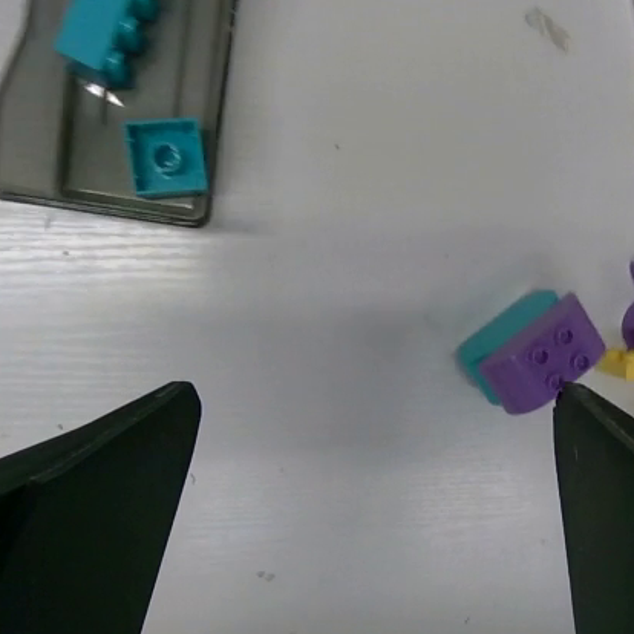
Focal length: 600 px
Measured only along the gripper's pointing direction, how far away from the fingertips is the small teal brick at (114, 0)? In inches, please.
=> approximately 7.0 inches
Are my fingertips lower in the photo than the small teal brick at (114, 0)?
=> yes
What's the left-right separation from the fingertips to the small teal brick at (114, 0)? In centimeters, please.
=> left by 10.5 centimeters
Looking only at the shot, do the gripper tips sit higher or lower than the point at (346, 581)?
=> higher
